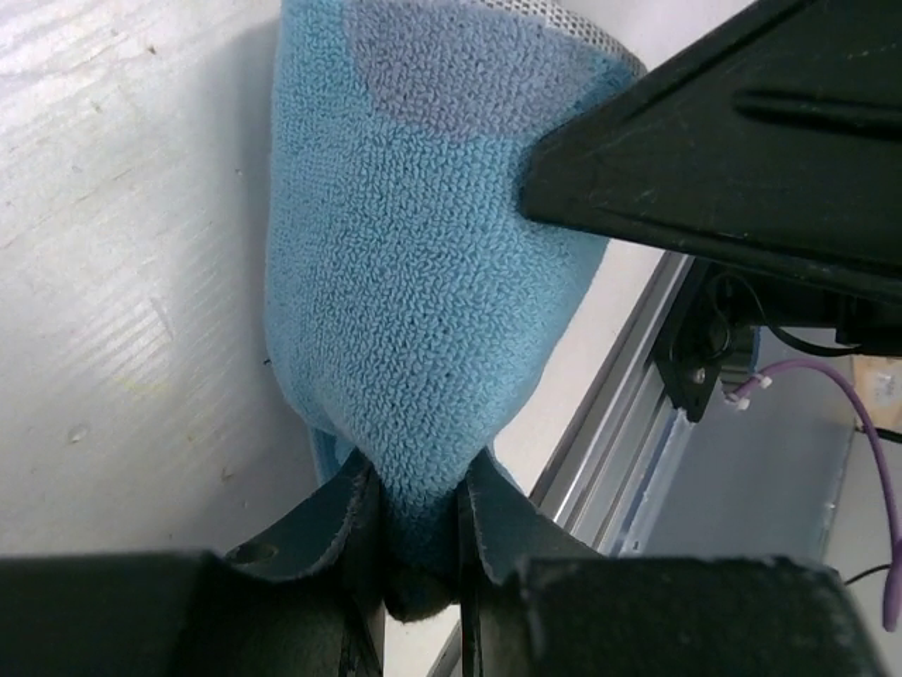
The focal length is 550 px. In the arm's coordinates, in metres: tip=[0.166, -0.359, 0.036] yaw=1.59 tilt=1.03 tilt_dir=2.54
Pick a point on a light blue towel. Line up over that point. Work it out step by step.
Light blue towel: pixel (409, 282)
Going straight down, the gripper lands at: (365, 417)
Gap right in the picture ≈ -0.031 m (measured parallel to the ground, though from here the point appears right of the landing spot)
Gap up in the picture ≈ 0.039 m
Picture right, in the arm's axes = (cos(yaw), sin(yaw)) = (cos(1.59), sin(1.59)) = (-0.019, 1.000)
Picture up, in the arm's axes = (-sin(yaw), cos(yaw)) = (-1.000, -0.019)
Move = gap right × picture right + gap up × picture up = -0.031 × (-0.019, 1.000) + 0.039 × (-1.000, -0.019) = (-0.038, -0.032) m
New position = tip + move = (0.166, -0.359) + (-0.038, -0.032) = (0.128, -0.391) m
Distance to move = √((-0.038)² + (-0.032)²) = 0.050 m
Lined up before the move (within 0.02 m)? 0.050 ≥ 0.02, so no
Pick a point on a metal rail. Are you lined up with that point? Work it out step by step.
Metal rail: pixel (634, 409)
Going straight down, the gripper lands at: (365, 417)
Gap right in the picture ≈ 0.179 m
Gap up in the picture ≈ -0.022 m
Picture right, in the arm's axes = (cos(yaw), sin(yaw)) = (cos(1.59), sin(1.59)) = (-0.019, 1.000)
Picture up, in the arm's axes = (-sin(yaw), cos(yaw)) = (-1.000, -0.019)
Move = gap right × picture right + gap up × picture up = 0.179 × (-0.019, 1.000) + (-0.022) × (-1.000, -0.019) = (0.019, 0.179) m
New position = tip + move = (0.166, -0.359) + (0.019, 0.179) = (0.185, -0.180) m
Distance to move = √(0.019² + 0.179²) = 0.180 m
Lined up (within 0.02 m)? 0.180 ≥ 0.02, so no
